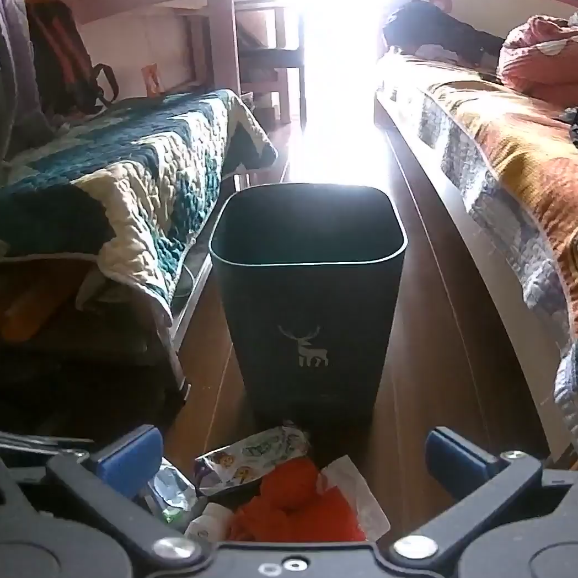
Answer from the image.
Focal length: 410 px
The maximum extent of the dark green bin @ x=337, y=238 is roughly 0.340 meters.
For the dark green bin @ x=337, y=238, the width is 0.201 meters.
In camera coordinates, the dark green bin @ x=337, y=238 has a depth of 0.585 meters.
